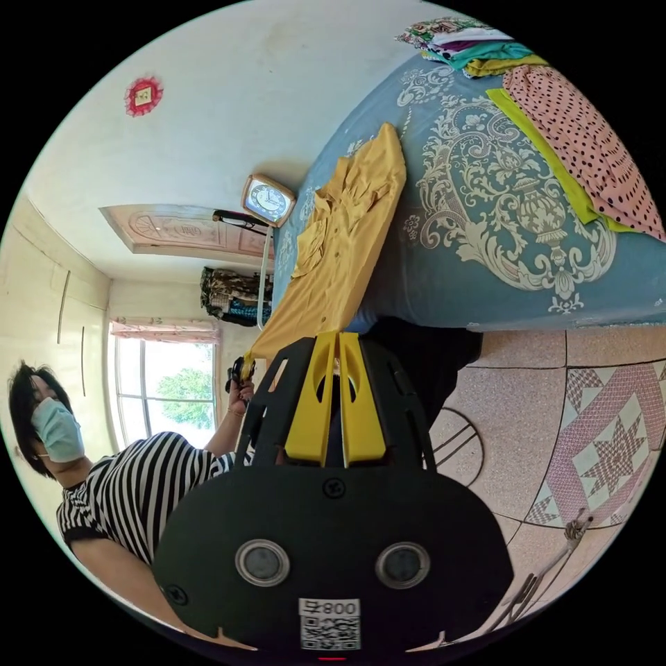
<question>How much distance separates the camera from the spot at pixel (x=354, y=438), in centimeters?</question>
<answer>About 6cm.</answer>
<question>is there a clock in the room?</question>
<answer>yes, there's a clock with a brown frame.</answer>
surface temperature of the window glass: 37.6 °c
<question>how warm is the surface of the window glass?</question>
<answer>the window glass surface is at 37.6 °c.</answer>
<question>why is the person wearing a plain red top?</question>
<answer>it's actually black and white striped</answer>
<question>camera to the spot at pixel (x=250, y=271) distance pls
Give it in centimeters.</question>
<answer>About 279cm.</answer>
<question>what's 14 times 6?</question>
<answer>it's 84</answer>
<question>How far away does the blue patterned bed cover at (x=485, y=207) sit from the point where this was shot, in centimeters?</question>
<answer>About 21cm.</answer>
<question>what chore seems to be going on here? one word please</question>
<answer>folding</answer>
